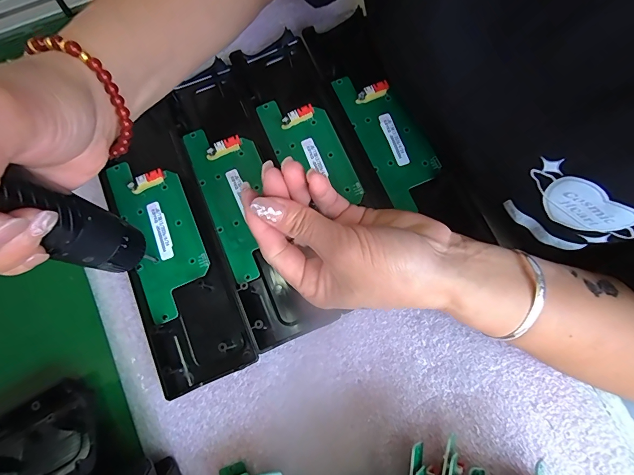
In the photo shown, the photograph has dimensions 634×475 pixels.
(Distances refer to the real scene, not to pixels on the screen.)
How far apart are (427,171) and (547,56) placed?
126 millimetres

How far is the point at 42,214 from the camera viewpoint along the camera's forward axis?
13.5 cm

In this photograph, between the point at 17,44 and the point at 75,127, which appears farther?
the point at 17,44

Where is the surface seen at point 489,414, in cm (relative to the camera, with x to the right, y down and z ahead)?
(12.5, 12.9, 25.4)

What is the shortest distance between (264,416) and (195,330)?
84mm

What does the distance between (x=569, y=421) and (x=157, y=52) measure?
361mm

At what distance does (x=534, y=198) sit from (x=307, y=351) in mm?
188

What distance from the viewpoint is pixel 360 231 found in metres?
0.19

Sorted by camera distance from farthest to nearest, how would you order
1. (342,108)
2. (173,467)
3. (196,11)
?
(342,108) → (173,467) → (196,11)

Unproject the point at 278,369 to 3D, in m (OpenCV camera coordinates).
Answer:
(-0.029, 0.101, 0.267)

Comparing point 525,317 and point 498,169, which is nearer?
point 525,317

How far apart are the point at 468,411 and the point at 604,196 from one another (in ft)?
0.56

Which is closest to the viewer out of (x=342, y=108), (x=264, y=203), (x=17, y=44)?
(x=264, y=203)

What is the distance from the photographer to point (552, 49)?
6.60 inches

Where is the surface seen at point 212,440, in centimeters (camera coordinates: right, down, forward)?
(-7.6, 14.7, 25.3)

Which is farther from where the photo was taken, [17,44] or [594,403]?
[17,44]

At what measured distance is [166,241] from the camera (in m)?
0.28

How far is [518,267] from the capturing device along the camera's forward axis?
202 mm

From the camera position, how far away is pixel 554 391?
254mm

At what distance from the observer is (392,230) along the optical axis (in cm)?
18.9

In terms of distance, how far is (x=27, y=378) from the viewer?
11.18 inches

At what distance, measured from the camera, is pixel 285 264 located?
205 mm

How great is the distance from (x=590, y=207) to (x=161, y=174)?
29.4cm
